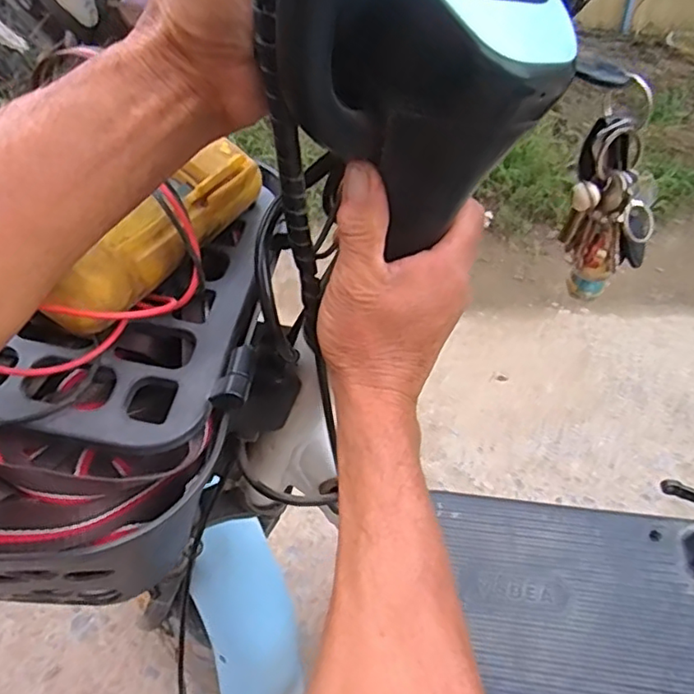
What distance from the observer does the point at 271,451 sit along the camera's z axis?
49.0 cm

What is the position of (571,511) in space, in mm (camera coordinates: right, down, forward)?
(268, 197, 728)

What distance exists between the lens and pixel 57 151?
25.6 centimetres

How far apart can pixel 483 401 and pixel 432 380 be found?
0.126 metres

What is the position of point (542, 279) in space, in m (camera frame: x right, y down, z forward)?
(0.585, -0.203, 1.822)

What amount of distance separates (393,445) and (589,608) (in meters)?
0.470

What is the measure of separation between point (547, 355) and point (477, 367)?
8.28 inches

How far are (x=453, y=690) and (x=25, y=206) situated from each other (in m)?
0.267

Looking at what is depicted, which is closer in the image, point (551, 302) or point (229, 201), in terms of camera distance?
point (229, 201)

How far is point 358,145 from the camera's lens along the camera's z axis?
279 millimetres

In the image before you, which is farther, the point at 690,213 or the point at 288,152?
the point at 690,213

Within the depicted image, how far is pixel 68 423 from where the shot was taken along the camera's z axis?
0.312 meters

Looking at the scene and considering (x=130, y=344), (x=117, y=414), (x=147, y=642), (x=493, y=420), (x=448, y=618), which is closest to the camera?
(x=448, y=618)

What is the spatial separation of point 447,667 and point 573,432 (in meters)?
1.162

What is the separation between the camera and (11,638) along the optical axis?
929mm

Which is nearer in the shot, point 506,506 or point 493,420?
point 506,506

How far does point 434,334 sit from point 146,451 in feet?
0.536

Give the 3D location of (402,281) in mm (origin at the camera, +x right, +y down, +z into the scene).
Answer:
(29, -34, 316)

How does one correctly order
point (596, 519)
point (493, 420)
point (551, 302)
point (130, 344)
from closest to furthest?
point (130, 344), point (596, 519), point (493, 420), point (551, 302)

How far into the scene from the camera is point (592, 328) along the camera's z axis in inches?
65.61

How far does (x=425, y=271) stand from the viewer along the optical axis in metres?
0.317

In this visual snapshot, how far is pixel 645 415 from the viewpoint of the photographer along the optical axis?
1385 mm

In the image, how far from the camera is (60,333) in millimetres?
373
